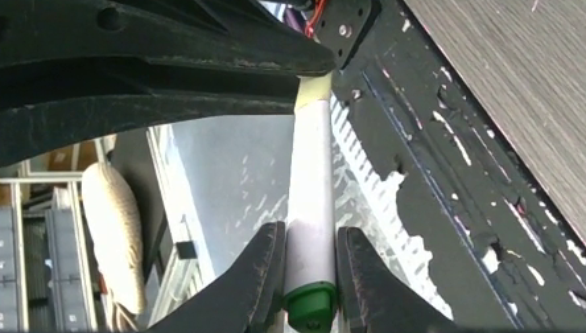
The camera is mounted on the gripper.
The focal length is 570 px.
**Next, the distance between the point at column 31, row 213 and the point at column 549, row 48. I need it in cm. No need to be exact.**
418 centimetres.

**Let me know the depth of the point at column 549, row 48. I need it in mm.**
302 millimetres.

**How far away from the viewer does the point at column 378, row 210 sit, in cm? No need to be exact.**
44 centimetres.

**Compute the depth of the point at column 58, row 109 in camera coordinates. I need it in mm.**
190 millimetres.

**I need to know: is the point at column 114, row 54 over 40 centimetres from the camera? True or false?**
False.

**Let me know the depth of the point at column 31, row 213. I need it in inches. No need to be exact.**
157 inches.

